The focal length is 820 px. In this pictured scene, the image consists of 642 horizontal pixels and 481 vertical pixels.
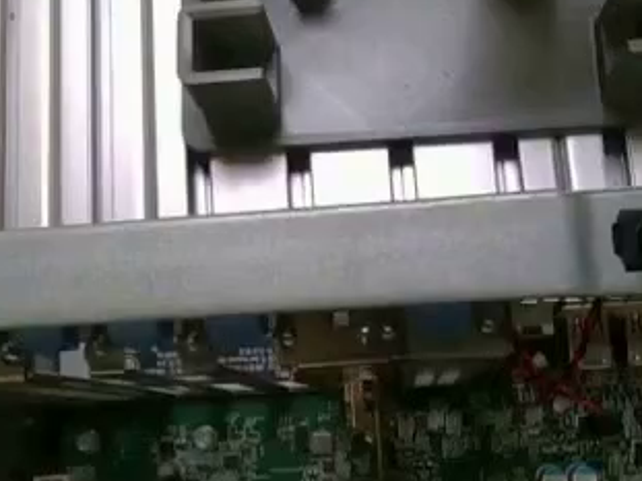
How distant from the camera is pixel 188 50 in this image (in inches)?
11.30

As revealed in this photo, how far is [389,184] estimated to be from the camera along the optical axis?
309 millimetres

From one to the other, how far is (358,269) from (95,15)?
249 mm

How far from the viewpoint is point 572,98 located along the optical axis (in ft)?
1.00

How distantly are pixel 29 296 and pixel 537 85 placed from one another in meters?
0.23

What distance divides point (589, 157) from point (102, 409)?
0.653 feet

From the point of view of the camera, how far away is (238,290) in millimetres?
129

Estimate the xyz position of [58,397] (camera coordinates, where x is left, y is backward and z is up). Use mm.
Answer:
(77, -234, -46)

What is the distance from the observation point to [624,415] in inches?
10.23

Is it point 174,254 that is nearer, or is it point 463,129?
point 174,254

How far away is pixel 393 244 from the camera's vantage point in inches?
5.06

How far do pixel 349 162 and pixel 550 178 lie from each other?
75mm

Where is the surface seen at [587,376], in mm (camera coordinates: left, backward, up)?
(-86, -261, -44)

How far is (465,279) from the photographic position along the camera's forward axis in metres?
0.13

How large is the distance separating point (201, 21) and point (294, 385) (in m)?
0.13

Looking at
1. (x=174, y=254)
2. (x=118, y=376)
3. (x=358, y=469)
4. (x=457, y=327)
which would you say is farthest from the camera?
(x=358, y=469)

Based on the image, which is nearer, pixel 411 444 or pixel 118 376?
pixel 118 376

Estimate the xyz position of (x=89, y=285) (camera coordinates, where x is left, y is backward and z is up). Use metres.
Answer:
(0.038, -0.132, -0.008)

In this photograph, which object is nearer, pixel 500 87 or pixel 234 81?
pixel 234 81

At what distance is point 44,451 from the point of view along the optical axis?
0.28 metres

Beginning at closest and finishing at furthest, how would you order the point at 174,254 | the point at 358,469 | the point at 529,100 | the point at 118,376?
the point at 174,254
the point at 118,376
the point at 358,469
the point at 529,100

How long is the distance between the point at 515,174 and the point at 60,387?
0.18m

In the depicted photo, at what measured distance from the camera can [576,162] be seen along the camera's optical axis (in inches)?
12.01
